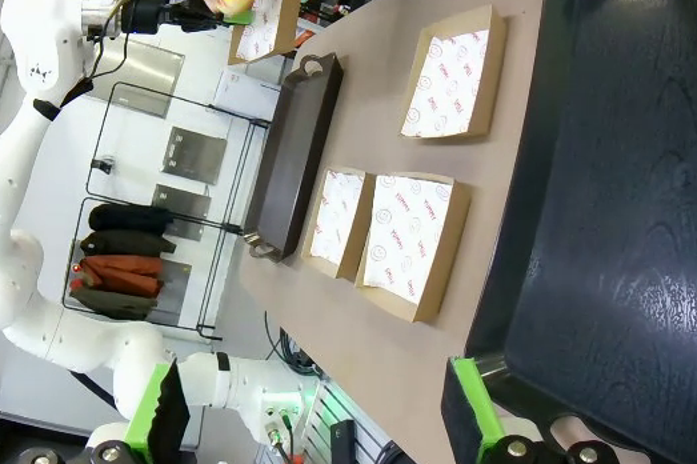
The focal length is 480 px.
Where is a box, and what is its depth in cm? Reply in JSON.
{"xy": [456, 68], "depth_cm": 49.8}
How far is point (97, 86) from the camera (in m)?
3.72
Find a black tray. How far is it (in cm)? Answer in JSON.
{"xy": [281, 192], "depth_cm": 97.4}
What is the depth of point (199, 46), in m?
3.98
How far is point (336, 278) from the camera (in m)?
0.64
